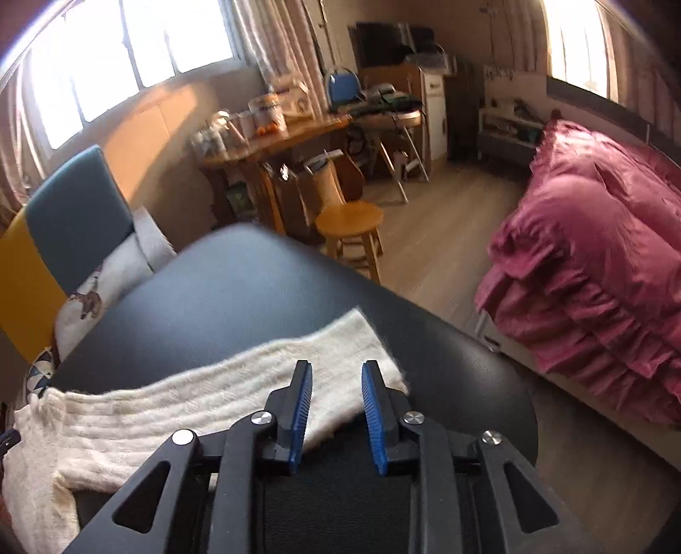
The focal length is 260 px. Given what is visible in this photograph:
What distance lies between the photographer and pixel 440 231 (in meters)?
1.103

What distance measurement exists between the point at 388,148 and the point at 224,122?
0.857 meters

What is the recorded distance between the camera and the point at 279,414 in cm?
8.0

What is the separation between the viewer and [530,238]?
33.4 cm

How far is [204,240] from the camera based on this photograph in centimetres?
40.4

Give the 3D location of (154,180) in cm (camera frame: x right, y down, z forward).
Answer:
(-79.7, -51.5, 86.7)

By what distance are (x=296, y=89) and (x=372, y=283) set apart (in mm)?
1086

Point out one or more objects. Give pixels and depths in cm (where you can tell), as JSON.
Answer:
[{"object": "pink ruffled cover", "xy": [596, 255]}, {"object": "wooden stool", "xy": [349, 225], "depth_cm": 87.1}]

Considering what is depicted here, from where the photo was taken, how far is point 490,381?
16.8cm

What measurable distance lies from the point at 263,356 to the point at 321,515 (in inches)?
5.35

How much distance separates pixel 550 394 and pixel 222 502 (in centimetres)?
81.1

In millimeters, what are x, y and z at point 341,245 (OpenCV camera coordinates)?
(25, -214, 1062)

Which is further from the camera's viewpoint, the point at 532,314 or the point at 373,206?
the point at 373,206

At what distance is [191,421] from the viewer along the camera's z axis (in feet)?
0.601

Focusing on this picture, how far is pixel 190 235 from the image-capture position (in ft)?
3.603

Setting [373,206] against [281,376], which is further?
[373,206]

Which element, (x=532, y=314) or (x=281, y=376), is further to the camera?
(x=532, y=314)

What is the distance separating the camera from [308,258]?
1.007ft
